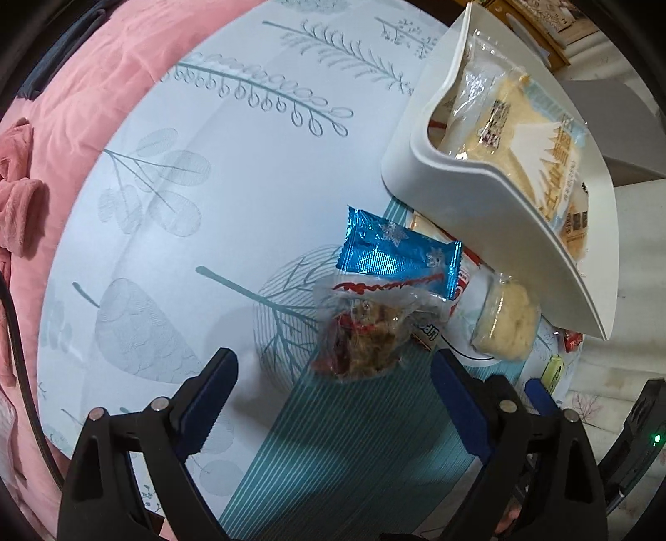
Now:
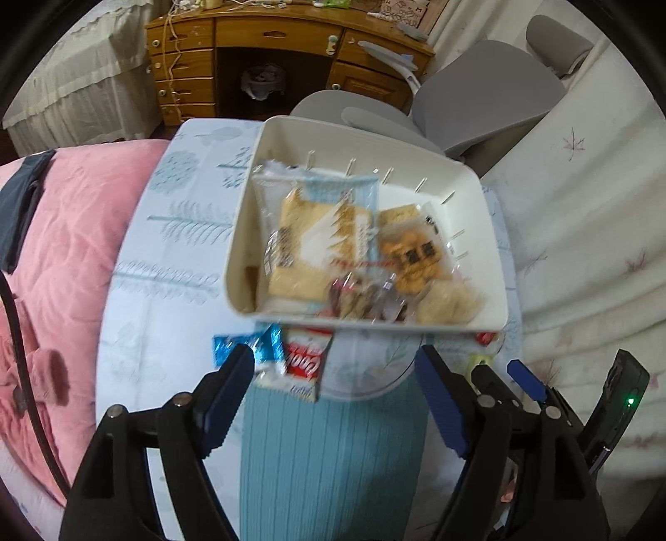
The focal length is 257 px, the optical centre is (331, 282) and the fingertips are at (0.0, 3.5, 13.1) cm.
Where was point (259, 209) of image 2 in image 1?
[464, 70]
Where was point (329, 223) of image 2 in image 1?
[547, 134]
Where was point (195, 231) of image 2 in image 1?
[333, 54]
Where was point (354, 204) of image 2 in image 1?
[571, 135]
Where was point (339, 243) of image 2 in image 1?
[551, 163]
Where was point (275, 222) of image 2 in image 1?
[485, 91]
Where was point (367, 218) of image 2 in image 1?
[578, 158]
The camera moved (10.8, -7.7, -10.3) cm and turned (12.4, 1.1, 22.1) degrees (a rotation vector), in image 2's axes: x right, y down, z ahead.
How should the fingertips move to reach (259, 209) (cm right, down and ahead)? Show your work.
In image 1: (464, 70)
Lens distortion: too large to triangulate
Depth by eye ~ 25.8 cm
Right of the camera ~ -7.7 cm
Down from the camera ~ -7.7 cm
Offset = (right, down, depth) - fingertips = (-7.7, -7.7, 25.8) - (0.0, 3.5, 13.1) = (-7.7, -11.2, 12.7) cm
Between the fingers? no
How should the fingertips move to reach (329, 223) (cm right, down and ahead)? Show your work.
In image 1: (547, 134)
Lens distortion: too large to triangulate
Depth by eye ~ 25.1 cm
Right of the camera = (x - centre x) * depth / focal length = (329 - 331) * 25.1 / 257 = -0.2 cm
Down from the camera = (y - centre y) * depth / focal length = (223 - 282) * 25.1 / 257 = -5.8 cm
Offset = (right, down, depth) - fingertips = (-0.2, -5.8, 25.1) - (0.0, 3.5, 13.1) = (-0.2, -9.3, 12.0) cm
Between the fingers? no
